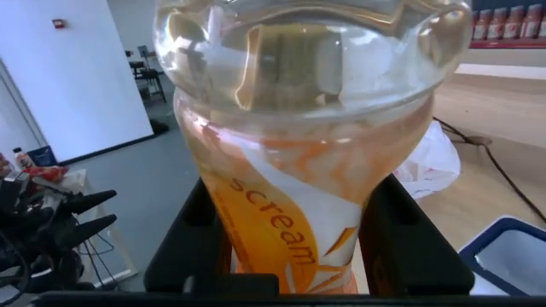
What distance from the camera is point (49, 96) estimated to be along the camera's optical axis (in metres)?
2.867

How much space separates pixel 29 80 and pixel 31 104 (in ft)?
0.784

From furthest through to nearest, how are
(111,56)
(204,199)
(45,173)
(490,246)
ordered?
(111,56) → (45,173) → (490,246) → (204,199)

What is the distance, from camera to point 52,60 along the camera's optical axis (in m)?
2.777

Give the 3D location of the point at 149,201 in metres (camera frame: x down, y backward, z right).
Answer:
(0.383, -2.220, -0.991)

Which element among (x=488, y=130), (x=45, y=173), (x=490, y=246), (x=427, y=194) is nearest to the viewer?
(x=490, y=246)

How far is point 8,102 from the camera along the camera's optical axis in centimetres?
272.2

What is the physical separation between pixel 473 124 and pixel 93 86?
3.454m

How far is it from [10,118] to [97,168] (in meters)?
0.901

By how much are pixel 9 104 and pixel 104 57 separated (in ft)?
3.244

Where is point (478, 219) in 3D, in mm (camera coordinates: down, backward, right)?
(95, -400, 293)

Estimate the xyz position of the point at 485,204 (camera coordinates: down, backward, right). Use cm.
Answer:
(7.7, -42.5, 32.3)

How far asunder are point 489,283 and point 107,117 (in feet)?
11.920

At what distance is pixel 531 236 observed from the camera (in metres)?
0.283

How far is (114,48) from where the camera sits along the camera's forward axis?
2.987m

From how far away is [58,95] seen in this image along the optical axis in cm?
289.4

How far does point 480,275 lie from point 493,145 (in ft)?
1.403

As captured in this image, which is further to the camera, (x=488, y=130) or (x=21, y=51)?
(x=21, y=51)

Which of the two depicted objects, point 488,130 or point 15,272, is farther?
point 488,130

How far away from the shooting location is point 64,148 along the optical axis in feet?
10.085

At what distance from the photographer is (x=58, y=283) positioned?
44.8cm

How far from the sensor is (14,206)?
1.336 ft

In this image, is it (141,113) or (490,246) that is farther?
(141,113)
